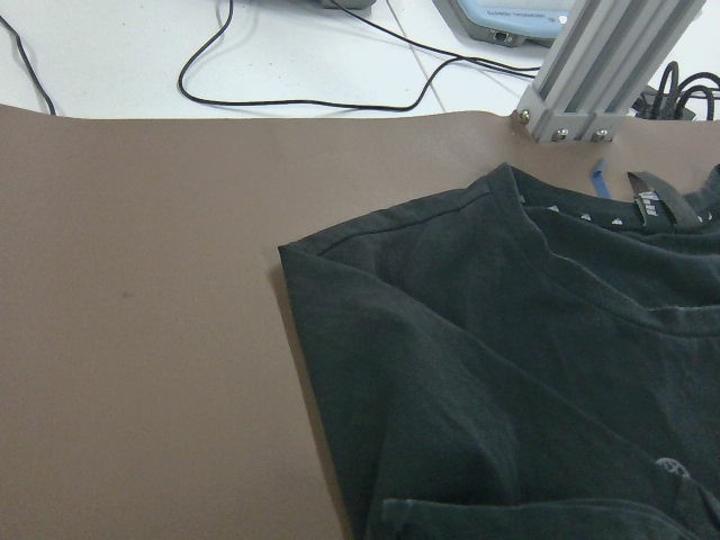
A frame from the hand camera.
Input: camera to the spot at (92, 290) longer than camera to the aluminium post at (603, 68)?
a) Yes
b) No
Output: b
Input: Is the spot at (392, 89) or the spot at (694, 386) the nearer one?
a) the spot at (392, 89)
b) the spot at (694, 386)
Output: b
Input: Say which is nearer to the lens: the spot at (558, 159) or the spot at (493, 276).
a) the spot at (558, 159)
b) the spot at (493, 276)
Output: b
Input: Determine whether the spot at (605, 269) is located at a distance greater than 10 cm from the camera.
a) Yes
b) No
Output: a
